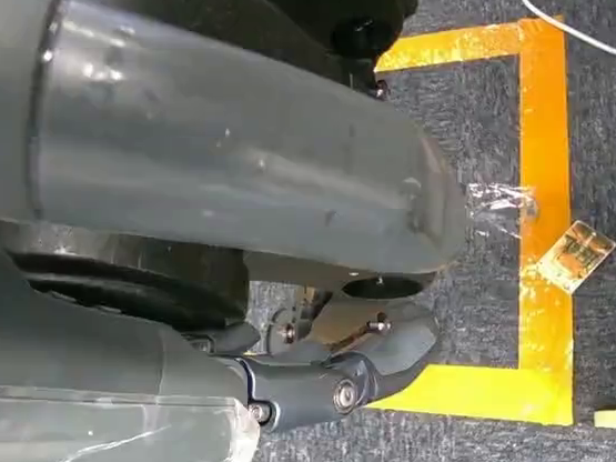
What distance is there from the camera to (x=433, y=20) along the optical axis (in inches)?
32.75

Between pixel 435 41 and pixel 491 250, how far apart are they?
375mm

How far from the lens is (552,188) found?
27.03 inches

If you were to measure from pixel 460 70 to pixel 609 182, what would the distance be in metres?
0.287

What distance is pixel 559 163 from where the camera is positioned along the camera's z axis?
0.694m

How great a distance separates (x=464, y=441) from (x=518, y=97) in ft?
1.684

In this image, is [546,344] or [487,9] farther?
[487,9]

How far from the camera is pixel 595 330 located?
1.992 feet

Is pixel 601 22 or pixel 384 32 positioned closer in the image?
pixel 384 32

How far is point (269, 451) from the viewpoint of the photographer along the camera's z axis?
26.83 inches

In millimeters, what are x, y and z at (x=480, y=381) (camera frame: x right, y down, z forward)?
(229, 200, 631)

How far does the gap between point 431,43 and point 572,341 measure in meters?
0.519

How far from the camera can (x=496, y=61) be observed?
30.62 inches

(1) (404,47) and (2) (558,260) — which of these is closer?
(2) (558,260)

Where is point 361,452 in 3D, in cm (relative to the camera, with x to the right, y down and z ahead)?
(7.3, 30.5, 64.8)

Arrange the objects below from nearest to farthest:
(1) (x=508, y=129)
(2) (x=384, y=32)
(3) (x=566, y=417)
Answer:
(2) (x=384, y=32) → (3) (x=566, y=417) → (1) (x=508, y=129)

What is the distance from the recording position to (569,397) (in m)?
0.592

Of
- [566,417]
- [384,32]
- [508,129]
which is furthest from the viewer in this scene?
[508,129]

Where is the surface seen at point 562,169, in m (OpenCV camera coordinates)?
(0.365, -0.088, 0.691)

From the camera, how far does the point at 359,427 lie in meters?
0.661

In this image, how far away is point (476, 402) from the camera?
0.624m

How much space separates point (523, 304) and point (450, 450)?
216 millimetres

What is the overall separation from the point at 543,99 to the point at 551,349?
14.79 inches
